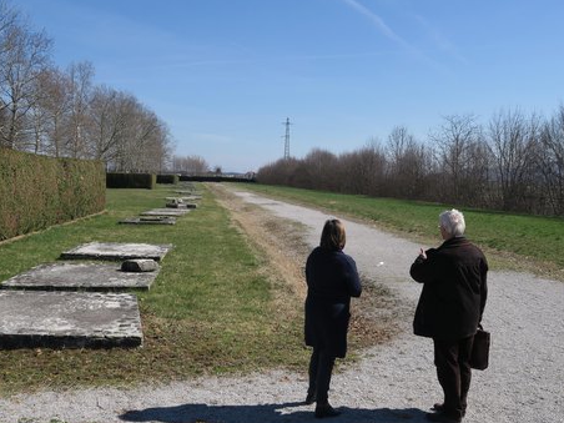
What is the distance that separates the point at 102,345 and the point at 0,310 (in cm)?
165

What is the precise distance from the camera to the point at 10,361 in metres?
5.05

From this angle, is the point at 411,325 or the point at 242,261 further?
the point at 242,261

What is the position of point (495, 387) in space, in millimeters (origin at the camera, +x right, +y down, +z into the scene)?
(1791, 1478, 5013)

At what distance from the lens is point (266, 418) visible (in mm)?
4151

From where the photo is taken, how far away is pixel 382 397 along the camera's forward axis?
4701mm

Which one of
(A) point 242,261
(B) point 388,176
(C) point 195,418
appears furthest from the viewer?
(B) point 388,176

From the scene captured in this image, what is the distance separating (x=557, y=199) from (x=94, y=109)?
156 feet

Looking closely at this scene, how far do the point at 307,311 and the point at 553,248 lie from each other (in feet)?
43.6

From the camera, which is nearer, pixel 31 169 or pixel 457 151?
pixel 31 169

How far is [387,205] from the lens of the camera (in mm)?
39064

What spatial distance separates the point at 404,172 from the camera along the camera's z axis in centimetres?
5766

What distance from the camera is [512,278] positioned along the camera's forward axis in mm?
11173

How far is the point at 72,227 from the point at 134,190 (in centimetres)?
3234

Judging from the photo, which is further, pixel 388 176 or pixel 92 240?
pixel 388 176

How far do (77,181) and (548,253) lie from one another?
1439 centimetres

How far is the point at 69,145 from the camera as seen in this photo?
53.3 metres

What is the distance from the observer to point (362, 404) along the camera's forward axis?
4.51m

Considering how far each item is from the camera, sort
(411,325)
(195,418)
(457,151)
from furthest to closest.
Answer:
1. (457,151)
2. (411,325)
3. (195,418)

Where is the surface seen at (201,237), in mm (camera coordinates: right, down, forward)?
(-2132, 694, 15367)

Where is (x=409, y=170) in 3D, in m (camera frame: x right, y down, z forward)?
(12.21, -3.94, 56.89)

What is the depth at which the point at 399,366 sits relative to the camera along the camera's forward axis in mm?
5619

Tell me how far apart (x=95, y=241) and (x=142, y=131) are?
218 ft
